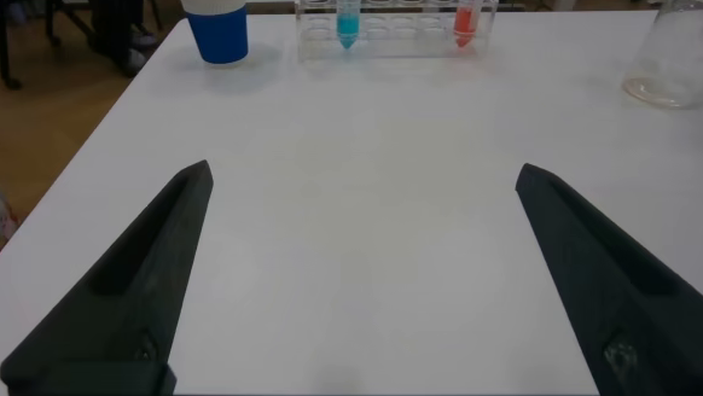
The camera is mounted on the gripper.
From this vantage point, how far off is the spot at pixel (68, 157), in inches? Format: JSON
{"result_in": 58}
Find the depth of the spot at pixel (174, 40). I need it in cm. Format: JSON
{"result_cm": 52}
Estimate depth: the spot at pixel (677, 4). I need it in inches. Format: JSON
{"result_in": 15}
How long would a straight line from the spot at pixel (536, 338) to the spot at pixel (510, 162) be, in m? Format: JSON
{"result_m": 0.17}
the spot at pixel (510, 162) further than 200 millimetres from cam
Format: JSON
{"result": true}
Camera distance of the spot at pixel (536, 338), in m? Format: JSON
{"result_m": 0.24}
